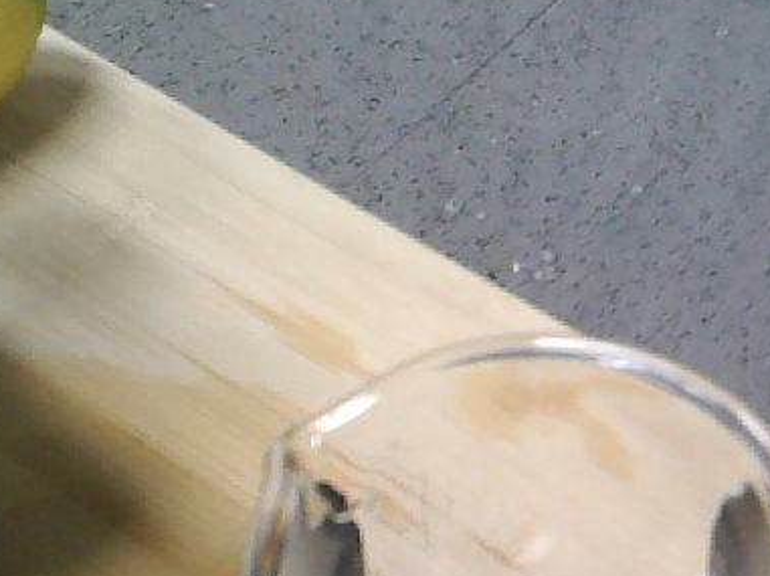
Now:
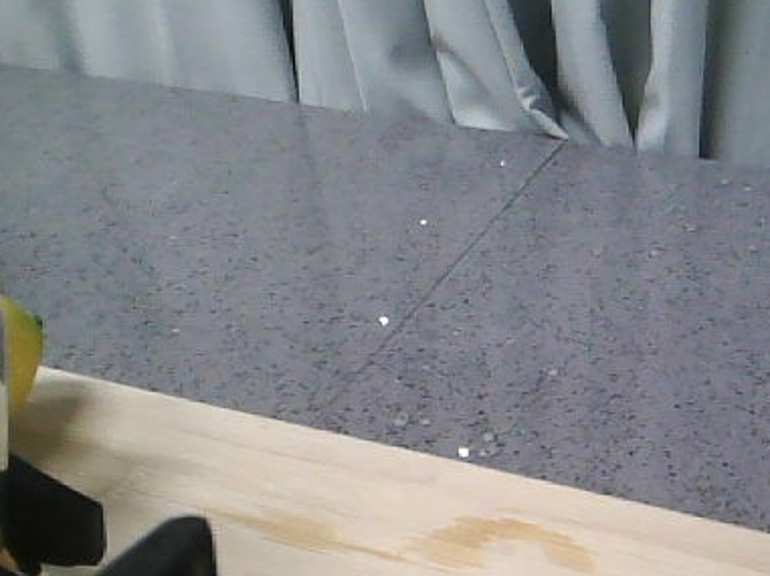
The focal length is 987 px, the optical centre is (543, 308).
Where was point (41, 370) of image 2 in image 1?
[45, 31]
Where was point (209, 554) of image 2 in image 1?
on the gripper
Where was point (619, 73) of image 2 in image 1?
out of view
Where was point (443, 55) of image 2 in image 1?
out of view
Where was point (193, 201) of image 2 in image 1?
out of view
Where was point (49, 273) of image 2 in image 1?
out of view
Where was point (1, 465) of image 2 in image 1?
moved
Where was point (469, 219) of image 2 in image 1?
out of view
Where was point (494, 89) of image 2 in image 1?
out of view
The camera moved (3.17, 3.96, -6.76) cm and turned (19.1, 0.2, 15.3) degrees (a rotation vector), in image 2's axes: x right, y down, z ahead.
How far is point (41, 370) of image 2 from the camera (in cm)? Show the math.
Match in image 1: (45, 31)
Lens distortion: small
Without the rotation = (45, 31) rotated by (-19.1, -0.2, -15.3) degrees = (37, 502)
Parallax in y = 502 - 370 = 132 px
Pixels from centre = 502 - 308 = 194 px
Depth = (focal length * move down - pixels from centre * move ahead) / parallax = (987 * 3.96 - 194 * (-6.76)) / 132 = (3908.52 - (-1311.44)) / 132 = 5219.96 / 132 = 39.5 cm
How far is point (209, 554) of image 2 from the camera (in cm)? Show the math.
Match in image 1: it moves with the camera, so can't triangulate
Depth ≈ 11.2 cm
